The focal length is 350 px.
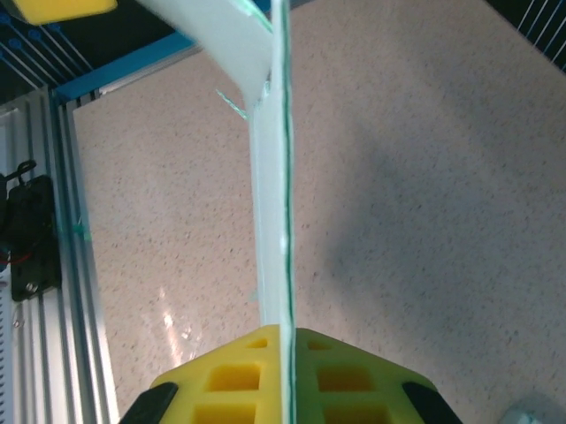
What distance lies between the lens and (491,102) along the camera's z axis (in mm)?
470

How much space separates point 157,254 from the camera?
475mm

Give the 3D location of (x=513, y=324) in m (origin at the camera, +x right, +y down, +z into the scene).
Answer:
(0.244, 0.116, 0.364)

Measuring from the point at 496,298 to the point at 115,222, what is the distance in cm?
50.7

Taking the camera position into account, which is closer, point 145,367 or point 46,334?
point 145,367

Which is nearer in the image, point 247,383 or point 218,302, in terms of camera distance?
point 247,383

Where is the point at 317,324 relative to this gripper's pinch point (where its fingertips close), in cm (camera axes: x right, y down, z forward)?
(3.7, 9.2, 30.9)

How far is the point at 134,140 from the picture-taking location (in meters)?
0.56

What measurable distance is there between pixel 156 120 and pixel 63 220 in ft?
0.70

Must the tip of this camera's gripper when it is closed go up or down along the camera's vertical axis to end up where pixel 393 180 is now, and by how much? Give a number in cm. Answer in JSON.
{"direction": "up", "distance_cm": 8.0}

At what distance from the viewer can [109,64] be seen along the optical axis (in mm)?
669

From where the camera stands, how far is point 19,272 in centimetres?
49.1

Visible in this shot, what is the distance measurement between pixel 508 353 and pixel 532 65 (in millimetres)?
392

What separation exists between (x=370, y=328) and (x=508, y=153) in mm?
284

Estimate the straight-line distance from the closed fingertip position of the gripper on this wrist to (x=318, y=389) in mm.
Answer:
30

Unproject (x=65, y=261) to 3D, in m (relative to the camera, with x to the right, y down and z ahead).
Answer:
(-0.316, 0.066, 0.496)

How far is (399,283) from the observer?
1.320ft

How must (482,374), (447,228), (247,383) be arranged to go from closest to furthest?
1. (247,383)
2. (482,374)
3. (447,228)

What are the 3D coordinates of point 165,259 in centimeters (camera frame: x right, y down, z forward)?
(-16.1, 6.0, 47.1)

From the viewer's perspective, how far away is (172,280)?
0.46 meters

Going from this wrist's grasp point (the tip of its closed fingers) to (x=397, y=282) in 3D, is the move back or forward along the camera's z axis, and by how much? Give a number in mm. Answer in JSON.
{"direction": "forward", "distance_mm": 310}

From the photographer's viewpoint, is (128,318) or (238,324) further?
(128,318)

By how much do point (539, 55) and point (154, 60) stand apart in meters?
0.63

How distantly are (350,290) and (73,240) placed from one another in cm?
41.3

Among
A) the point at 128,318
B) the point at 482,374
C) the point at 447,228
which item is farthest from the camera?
the point at 128,318

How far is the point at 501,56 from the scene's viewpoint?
0.50m

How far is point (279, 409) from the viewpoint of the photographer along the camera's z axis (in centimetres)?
5.6
